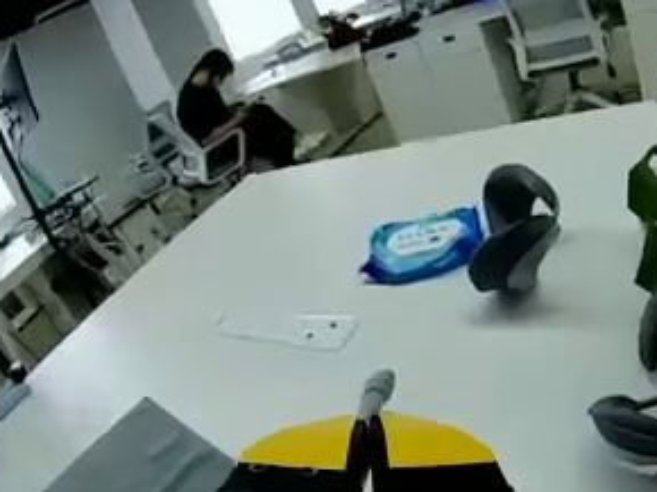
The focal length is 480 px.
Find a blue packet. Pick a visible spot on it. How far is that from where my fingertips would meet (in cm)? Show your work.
Where the fingertips would meet: pixel (392, 396), depth ≈ 12.8 cm
Blue packet: pixel (427, 248), depth ≈ 65.5 cm
Ahead = object depth − fingertip depth = 65.5 − 12.8 = 52.7 cm
Right of the fingertips ≈ 9.1 cm
Down from the fingertips ≈ 1.0 cm
Total distance = √(ahead² + right² + down²) = √(52.7² + 9.1² + 1.0²) = 53.5 cm
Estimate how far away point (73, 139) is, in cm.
427.9
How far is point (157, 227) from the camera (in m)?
4.056
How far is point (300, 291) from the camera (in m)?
0.743
